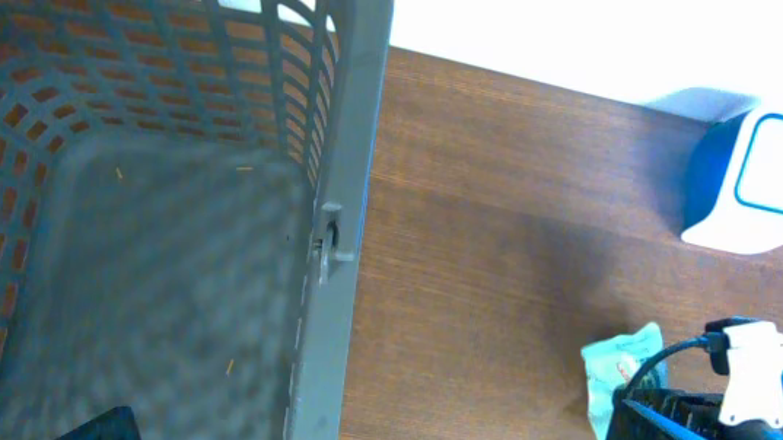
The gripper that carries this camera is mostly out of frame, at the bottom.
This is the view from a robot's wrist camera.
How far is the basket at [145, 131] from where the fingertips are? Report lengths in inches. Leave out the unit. 17.0
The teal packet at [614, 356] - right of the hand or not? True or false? True
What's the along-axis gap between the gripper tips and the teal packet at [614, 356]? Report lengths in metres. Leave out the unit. 0.288
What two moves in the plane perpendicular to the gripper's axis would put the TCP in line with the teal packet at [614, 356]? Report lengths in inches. right: 8.7 / down: 7.9
